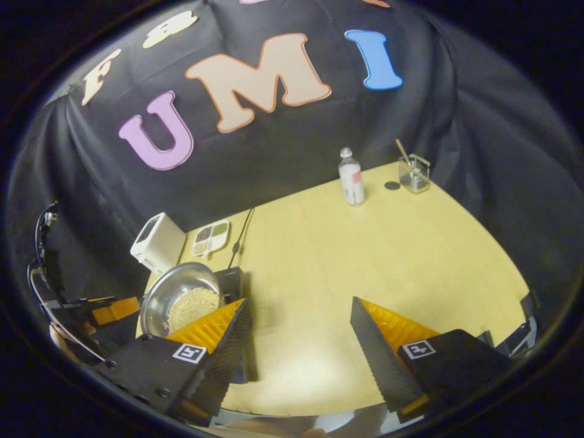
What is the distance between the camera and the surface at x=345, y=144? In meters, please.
0.628 m
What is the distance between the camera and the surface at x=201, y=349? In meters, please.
0.068 m
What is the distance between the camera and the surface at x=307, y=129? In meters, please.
0.578 m
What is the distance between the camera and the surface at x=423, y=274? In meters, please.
0.332 m
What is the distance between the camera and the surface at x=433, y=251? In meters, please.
0.361 m
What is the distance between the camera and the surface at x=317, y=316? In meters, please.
0.345 m
